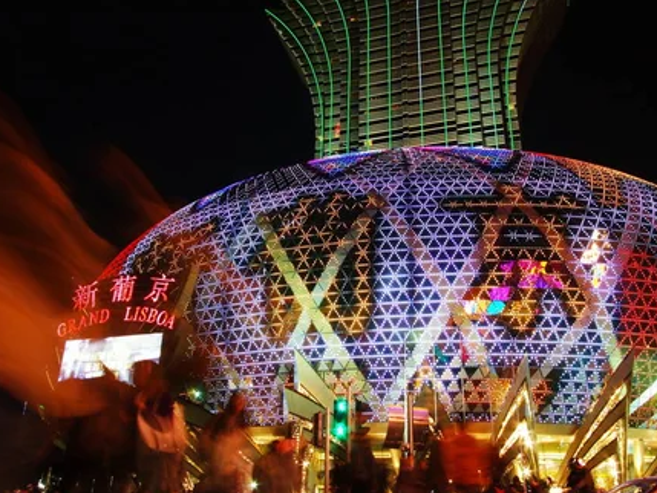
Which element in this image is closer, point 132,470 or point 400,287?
point 132,470

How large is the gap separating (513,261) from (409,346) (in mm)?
8853

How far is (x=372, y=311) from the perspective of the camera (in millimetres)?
42386

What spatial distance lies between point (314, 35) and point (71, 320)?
42158 mm

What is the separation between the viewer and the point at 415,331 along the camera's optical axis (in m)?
41.6

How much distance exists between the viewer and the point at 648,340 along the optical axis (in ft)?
137

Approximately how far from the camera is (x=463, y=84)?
65.4 meters

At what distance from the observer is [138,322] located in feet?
144

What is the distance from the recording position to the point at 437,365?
40.8 metres

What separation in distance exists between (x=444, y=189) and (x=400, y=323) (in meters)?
10.7

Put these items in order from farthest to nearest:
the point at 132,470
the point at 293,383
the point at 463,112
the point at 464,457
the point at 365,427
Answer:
the point at 463,112, the point at 293,383, the point at 365,427, the point at 464,457, the point at 132,470

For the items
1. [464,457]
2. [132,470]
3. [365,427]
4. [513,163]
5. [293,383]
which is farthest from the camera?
[513,163]

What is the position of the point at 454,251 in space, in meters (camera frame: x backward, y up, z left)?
(-43.12, -0.35, -8.26)

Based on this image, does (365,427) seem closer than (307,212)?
Yes

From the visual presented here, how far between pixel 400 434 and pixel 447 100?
170ft

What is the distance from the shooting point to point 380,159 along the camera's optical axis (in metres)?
52.6

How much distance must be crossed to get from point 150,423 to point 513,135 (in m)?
60.7

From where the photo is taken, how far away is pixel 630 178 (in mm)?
52823

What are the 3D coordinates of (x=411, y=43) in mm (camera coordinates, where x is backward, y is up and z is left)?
(-69145, 21082, -8629)

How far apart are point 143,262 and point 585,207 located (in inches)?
1316

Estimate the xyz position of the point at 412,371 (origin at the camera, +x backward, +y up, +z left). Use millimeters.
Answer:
(-40559, -7746, -5229)

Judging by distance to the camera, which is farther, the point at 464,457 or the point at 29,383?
the point at 29,383

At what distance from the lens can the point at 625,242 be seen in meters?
44.5
